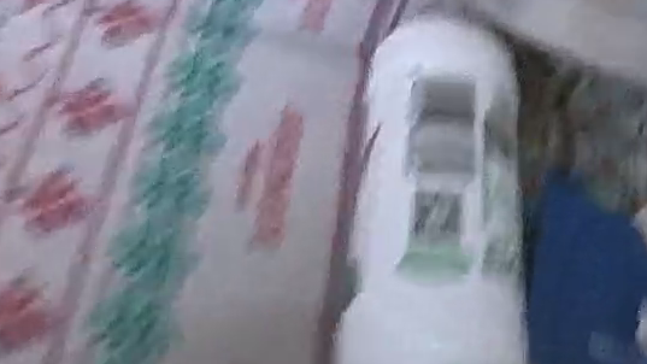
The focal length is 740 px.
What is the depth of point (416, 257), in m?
0.136
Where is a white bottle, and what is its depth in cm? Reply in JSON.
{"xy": [430, 353], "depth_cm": 12.8}
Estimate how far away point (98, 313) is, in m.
0.146
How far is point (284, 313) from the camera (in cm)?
15.8
